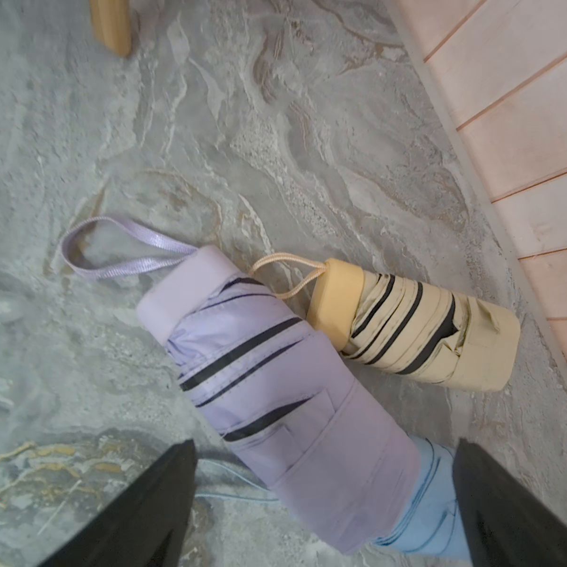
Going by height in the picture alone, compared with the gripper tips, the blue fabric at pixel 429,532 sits lower.
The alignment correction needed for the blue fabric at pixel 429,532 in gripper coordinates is 6.1 centimetres to the right and 12.8 centimetres down.
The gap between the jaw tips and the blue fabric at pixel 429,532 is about 14.9 centimetres.
